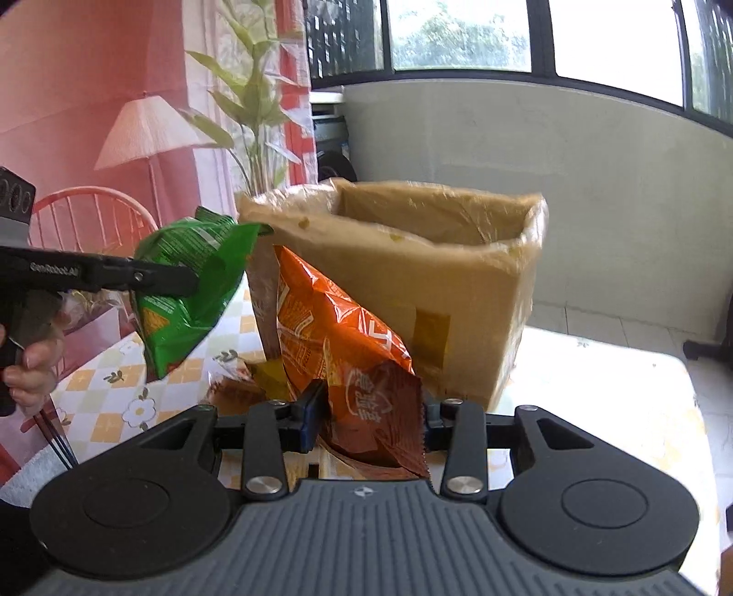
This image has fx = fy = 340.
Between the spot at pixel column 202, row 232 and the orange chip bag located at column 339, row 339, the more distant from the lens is the spot at pixel column 202, row 232.
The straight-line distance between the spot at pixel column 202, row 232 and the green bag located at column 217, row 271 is 28mm.
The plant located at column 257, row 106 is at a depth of 688mm.
